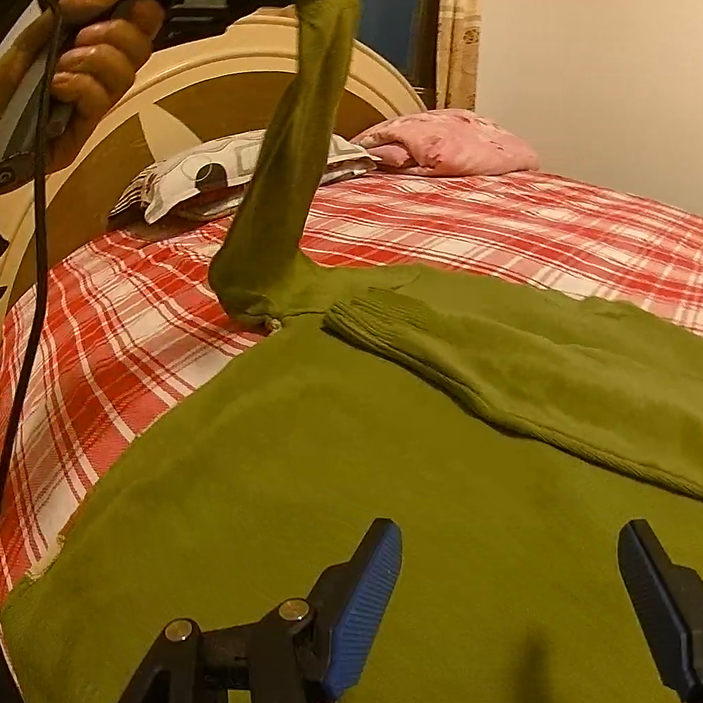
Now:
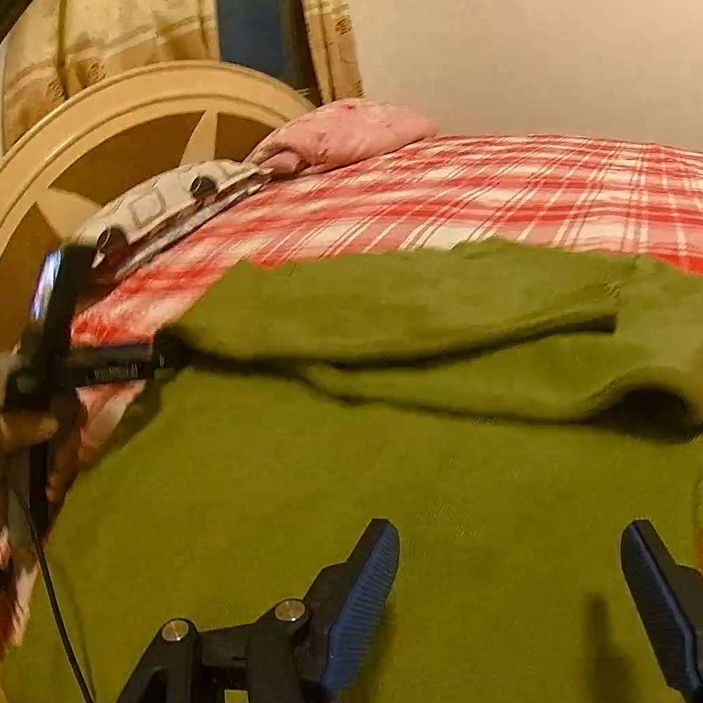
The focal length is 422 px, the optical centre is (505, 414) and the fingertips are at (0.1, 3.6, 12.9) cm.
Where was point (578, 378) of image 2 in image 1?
out of view
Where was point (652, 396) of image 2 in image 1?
out of view
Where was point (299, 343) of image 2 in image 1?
[451, 361]
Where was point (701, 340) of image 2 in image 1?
out of view
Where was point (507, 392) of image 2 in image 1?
[659, 461]
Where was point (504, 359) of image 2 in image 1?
[656, 430]
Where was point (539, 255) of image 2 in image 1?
[670, 333]
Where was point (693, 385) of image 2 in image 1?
out of view
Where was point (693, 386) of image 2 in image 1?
out of view
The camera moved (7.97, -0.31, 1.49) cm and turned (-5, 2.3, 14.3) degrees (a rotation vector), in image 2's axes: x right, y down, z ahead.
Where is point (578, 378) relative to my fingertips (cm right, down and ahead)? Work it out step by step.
In image 1: out of view, so can't triangulate
Depth: about 21.2 cm
Right of the camera = (x - centre x) * depth / focal length = (578 - 505) * 21.2 / 422 = 3.7 cm
Down from the camera = (y - centre y) * depth / focal length = (378 - 414) * 21.2 / 422 = -1.8 cm
From the fingertips = (right, down, depth) - fingertips = (3.7, -1.8, 21.2) - (0.1, 3.6, 12.9) = (3.6, -5.4, 8.3) cm
If I closed now, would that point be between the fingertips? no
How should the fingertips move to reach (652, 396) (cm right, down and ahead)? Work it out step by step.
In image 1: out of view, so can't triangulate
Depth: about 20.0 cm
Right of the camera: about 7.3 cm
Down from the camera: about -0.9 cm
From the fingertips = (right, down, depth) - fingertips = (7.3, -0.9, 20.0) - (0.1, 3.6, 12.9) = (7.2, -4.5, 7.1) cm
If I closed now, would that point be between the fingertips? no
